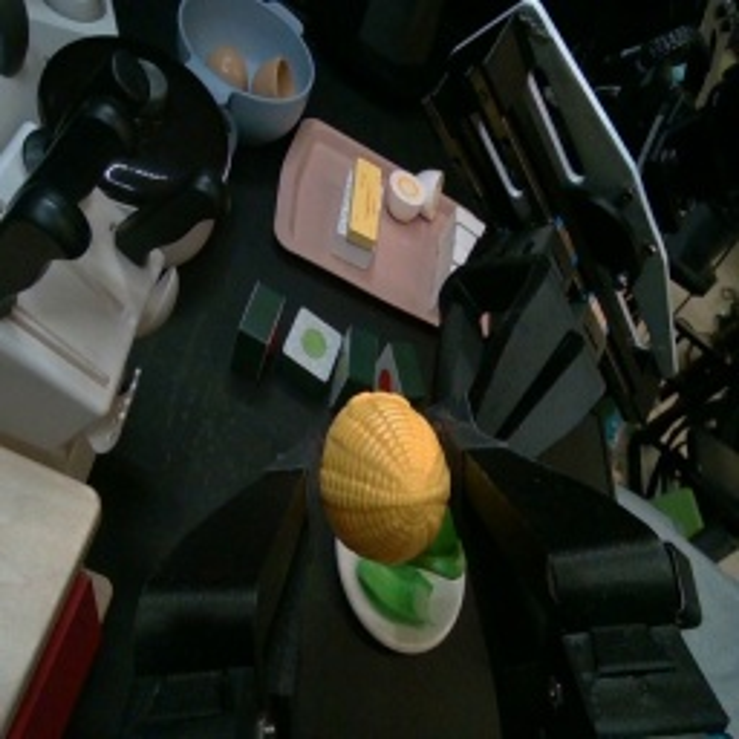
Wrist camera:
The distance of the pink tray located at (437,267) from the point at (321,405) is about 210 millimetres.
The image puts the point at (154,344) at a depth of 353 millimetres.
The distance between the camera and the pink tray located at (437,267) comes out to 525 millimetres.
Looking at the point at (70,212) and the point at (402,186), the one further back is the point at (402,186).
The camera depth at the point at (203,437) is 342 millimetres.
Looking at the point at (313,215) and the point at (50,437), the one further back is the point at (313,215).
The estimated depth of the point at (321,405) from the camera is 396 millimetres.
